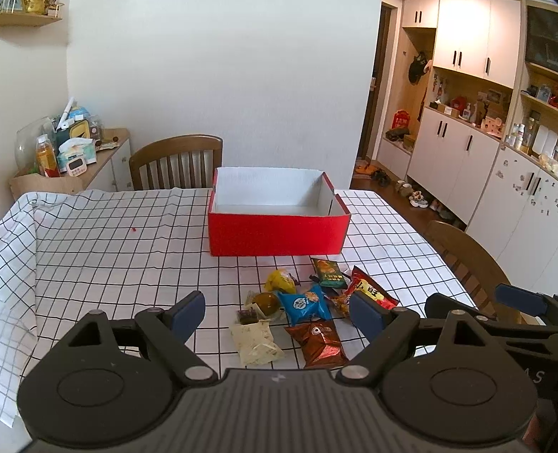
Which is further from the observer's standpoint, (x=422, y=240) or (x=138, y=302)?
(x=422, y=240)

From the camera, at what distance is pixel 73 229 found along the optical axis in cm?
54.5

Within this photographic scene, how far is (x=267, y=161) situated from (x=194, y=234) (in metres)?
0.946

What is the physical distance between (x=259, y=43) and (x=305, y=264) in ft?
3.604

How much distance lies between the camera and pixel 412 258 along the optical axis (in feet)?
1.944

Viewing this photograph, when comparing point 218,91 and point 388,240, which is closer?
point 388,240

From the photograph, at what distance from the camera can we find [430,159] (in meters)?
2.300

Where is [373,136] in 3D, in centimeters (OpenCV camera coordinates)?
(120.7, -115.4, 311.9)

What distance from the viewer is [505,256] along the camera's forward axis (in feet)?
5.046

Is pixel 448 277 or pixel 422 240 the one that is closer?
pixel 448 277

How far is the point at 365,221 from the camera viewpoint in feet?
2.317

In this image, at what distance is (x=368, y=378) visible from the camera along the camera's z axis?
0.056 m

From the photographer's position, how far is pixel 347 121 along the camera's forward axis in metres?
1.401

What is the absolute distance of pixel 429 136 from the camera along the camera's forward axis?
7.423 ft

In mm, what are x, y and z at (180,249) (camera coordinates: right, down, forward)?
(-212, 48, 544)

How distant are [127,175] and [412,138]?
9.074ft

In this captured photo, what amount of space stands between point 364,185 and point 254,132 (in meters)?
1.814

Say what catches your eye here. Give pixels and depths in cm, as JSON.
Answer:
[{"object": "yellow packet", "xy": [278, 280], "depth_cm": 44.4}, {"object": "cream packet", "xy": [255, 342], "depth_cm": 34.7}, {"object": "red box", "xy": [276, 236], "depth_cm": 52.2}, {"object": "brown Oreo packet", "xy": [318, 344], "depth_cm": 34.2}, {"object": "dark green packet", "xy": [327, 273], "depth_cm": 47.2}, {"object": "black grid", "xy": [102, 250], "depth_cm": 50.3}]
